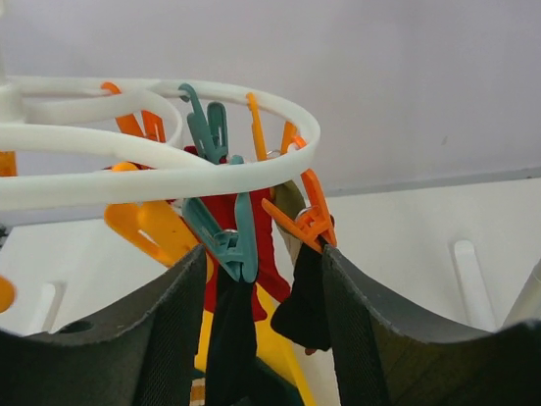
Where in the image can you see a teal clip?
[234, 245]

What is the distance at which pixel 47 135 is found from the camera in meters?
0.142

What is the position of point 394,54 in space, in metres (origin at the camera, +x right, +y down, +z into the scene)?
(0.177, -0.213, 0.544)

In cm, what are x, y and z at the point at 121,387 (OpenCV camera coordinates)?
(-2.4, 3.0, 6.1)

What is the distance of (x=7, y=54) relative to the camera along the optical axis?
55.5 cm

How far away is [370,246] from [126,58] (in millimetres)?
490

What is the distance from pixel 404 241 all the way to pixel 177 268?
592 mm

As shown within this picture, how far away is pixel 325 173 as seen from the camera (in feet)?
2.387

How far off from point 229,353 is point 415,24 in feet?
1.592

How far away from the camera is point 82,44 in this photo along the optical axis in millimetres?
541

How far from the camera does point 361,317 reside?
0.084 meters

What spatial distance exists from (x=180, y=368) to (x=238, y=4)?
1.636 feet

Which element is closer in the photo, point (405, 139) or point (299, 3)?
point (299, 3)

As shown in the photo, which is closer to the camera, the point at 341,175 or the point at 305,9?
the point at 305,9

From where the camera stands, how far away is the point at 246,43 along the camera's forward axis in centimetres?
53.7

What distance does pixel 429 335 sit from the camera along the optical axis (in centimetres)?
6.4

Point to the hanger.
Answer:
(142, 148)

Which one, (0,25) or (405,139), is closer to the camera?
(0,25)

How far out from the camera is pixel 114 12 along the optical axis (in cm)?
50.6
